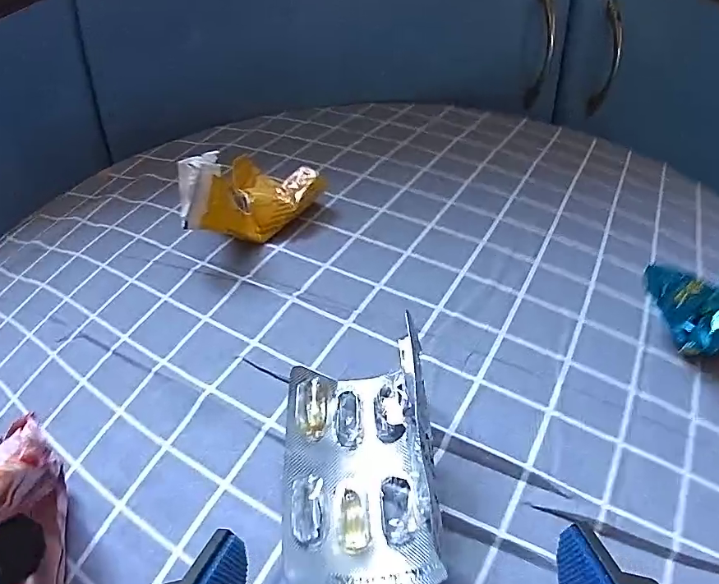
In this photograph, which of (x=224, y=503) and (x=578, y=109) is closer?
(x=224, y=503)

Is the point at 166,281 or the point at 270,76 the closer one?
the point at 166,281

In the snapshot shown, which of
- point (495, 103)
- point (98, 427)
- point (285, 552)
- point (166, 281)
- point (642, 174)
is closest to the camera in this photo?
point (285, 552)

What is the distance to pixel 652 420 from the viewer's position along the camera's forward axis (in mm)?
152

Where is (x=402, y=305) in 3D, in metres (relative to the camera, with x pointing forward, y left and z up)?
(0.199, -0.017, -0.005)

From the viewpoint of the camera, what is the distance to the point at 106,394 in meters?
0.17

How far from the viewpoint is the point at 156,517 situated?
13.3 cm

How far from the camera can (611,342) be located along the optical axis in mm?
181

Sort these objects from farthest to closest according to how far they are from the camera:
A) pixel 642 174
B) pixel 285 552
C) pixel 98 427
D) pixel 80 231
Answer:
pixel 642 174 → pixel 80 231 → pixel 98 427 → pixel 285 552

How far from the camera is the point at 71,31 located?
288 mm

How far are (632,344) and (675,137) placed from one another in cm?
38.5

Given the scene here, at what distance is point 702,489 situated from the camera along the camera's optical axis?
5.10 inches

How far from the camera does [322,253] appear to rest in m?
0.23

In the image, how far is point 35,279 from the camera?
9.18 inches

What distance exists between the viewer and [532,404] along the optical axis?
0.525 ft

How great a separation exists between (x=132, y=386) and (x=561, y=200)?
9.07 inches

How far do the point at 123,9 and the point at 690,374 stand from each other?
40.0cm

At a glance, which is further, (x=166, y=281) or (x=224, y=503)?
(x=166, y=281)

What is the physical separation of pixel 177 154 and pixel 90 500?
0.25 m

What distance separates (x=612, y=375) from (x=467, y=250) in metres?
0.09

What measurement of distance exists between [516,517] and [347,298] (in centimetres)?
10.8

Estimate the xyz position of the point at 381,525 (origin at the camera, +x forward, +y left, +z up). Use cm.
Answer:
(12.7, -0.6, -6.3)

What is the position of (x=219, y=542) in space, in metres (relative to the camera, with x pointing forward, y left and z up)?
(0.100, 0.032, -0.054)
